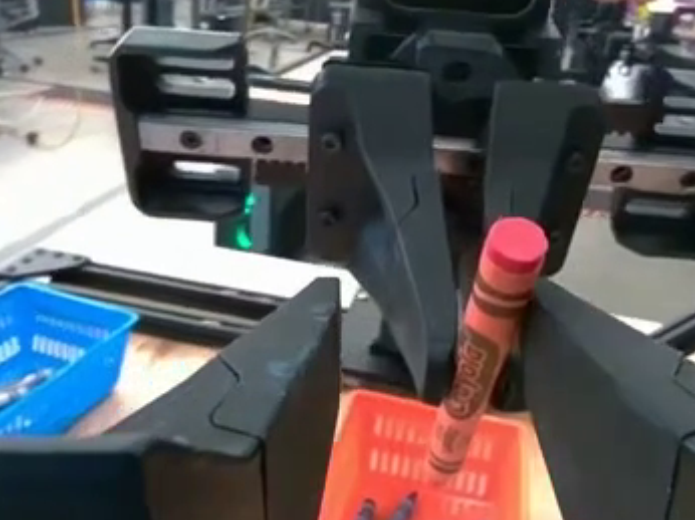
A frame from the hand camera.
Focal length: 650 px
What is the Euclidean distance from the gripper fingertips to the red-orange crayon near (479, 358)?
1 centimetre

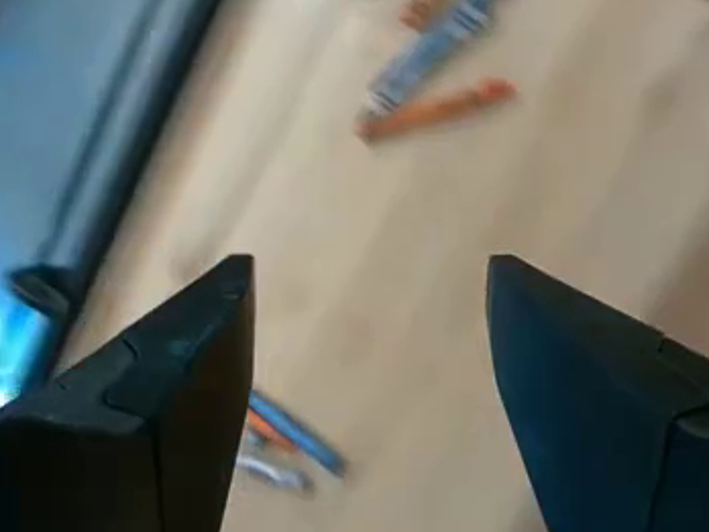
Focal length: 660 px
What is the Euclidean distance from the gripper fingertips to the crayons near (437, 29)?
26 centimetres

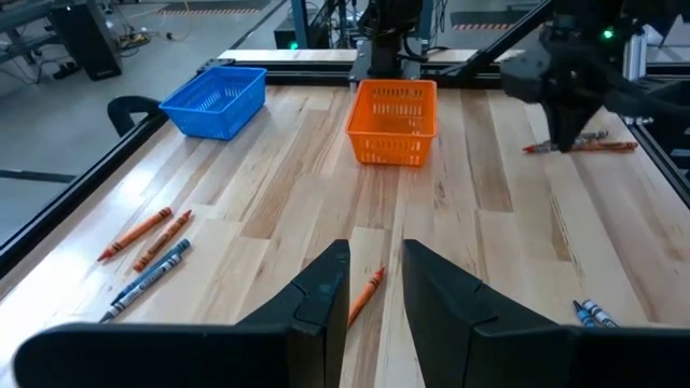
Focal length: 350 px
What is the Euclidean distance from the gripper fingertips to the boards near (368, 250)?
26 centimetres

